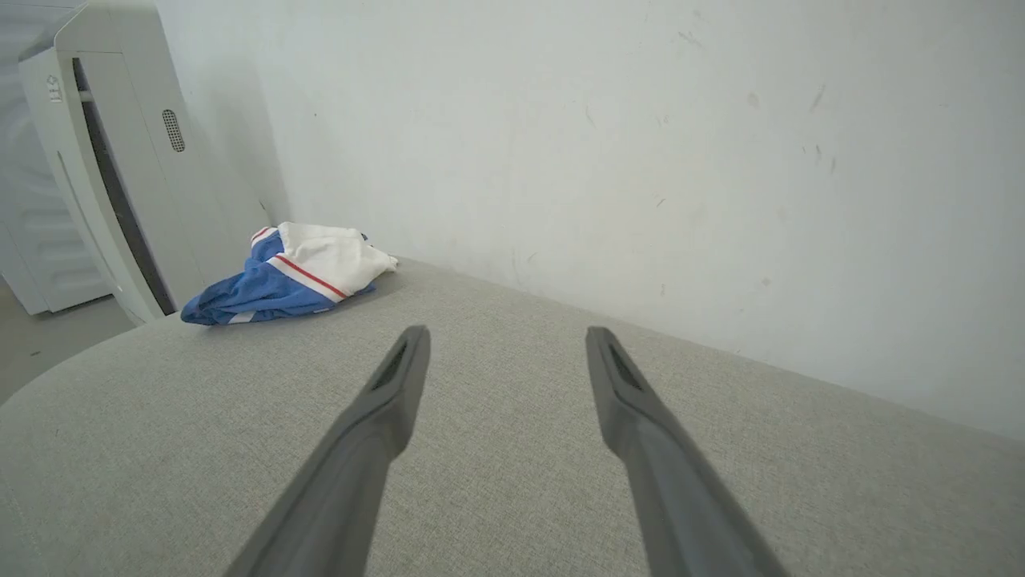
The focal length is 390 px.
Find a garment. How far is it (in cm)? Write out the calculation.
Position in the image: (315, 265)
Edges: (280, 224), (292, 316)
Size in the image = sqrt((292 - 280)**2 + (316 - 224)**2) = 93 px
Actual size ~ 10.9 cm
Distance = focal length * actual size / size in the image = 390 * 10.9 / 93 = 45.7 cm
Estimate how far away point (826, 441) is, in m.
0.283
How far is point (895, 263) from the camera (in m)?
0.416
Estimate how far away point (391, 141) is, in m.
0.755
